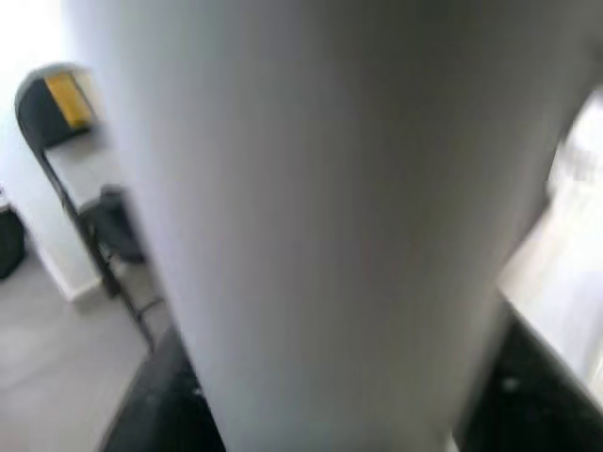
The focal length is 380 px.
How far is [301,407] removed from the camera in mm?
64

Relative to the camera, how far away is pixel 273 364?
60mm

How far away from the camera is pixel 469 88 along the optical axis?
42 millimetres

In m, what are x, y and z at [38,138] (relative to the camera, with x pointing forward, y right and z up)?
(0.896, -0.632, 0.199)

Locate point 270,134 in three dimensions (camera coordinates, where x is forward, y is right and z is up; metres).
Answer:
(0.044, -0.004, 0.010)

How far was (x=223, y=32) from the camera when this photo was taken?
0.139 feet

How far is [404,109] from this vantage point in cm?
4.2

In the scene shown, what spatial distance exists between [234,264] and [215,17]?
0.100 feet

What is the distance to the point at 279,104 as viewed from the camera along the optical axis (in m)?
0.04

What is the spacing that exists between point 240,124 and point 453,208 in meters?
0.03

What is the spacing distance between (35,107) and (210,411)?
101.6 centimetres

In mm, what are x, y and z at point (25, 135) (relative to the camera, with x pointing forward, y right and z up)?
(914, -675, 213)

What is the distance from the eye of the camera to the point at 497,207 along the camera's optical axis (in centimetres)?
4.9

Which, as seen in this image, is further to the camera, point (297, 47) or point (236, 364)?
point (236, 364)

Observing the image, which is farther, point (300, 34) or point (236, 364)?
point (236, 364)

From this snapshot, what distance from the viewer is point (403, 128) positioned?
43 mm

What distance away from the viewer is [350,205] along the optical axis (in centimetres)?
4.6

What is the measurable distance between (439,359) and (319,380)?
0.063 ft
